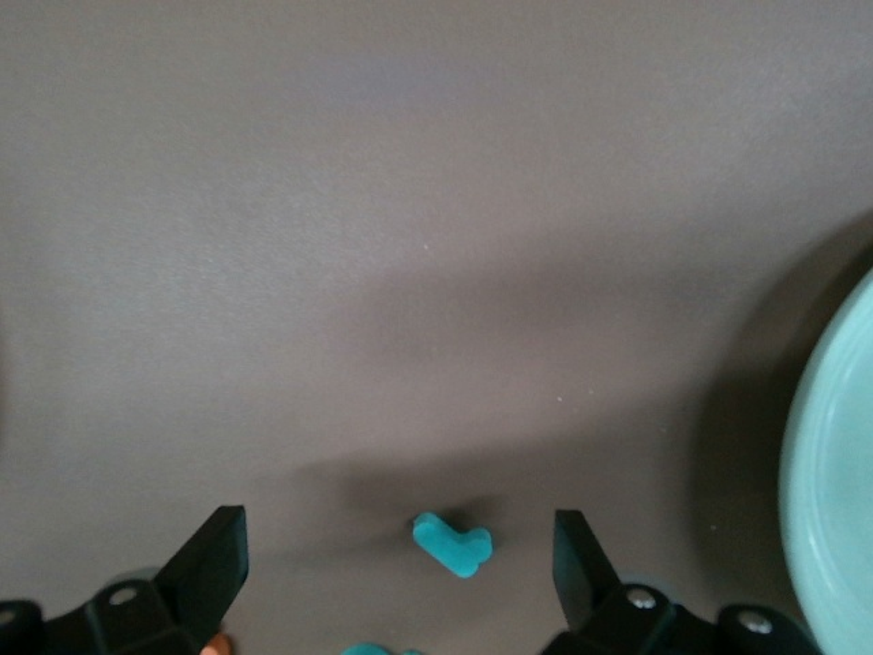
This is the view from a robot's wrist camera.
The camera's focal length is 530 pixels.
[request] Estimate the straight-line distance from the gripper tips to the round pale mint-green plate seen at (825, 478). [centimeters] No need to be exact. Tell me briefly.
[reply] Something like 13cm.
